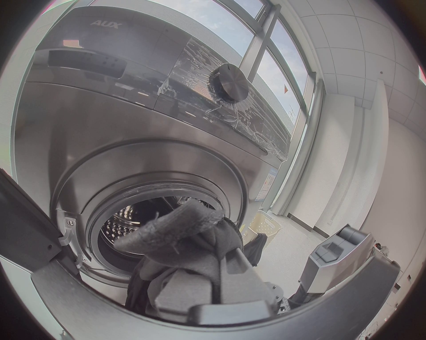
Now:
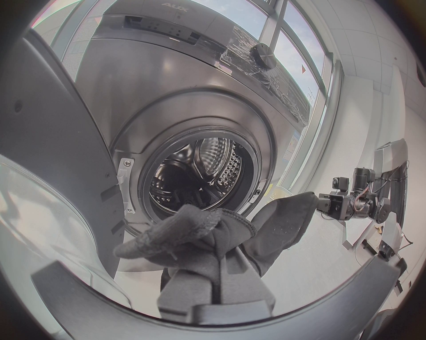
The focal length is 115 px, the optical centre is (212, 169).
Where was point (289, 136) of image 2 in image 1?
[263, 176]
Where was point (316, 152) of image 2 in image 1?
[295, 173]
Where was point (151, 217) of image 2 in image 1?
[105, 265]
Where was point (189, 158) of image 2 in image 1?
hidden
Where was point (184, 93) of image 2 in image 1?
[118, 146]
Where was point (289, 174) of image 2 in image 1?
[269, 195]
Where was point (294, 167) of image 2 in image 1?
[274, 189]
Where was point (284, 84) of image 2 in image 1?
[259, 120]
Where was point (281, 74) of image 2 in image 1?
[255, 105]
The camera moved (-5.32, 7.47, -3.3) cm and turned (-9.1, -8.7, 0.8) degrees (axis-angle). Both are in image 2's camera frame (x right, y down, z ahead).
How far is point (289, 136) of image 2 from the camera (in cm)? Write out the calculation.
Match in image 1: (263, 176)
Lens distortion: too large to triangulate
Depth: about 30.8 cm
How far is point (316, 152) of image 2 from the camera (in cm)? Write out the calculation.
Match in image 1: (295, 173)
Lens distortion: too large to triangulate
Depth: about 151.3 cm
